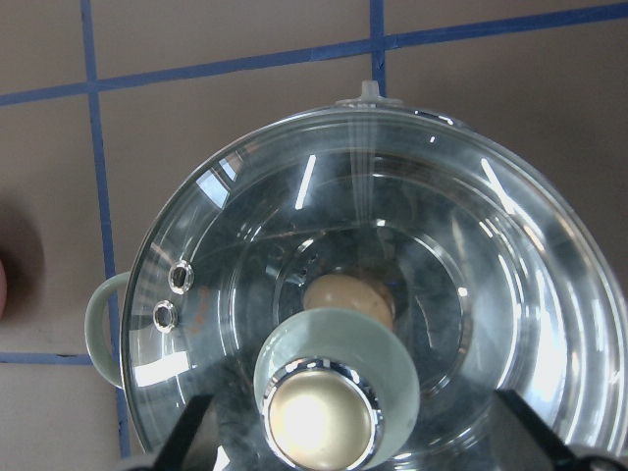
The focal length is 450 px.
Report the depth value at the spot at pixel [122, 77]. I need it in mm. about 380 mm
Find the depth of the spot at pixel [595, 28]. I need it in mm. about 301 mm
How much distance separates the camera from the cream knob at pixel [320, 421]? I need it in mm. about 154 mm
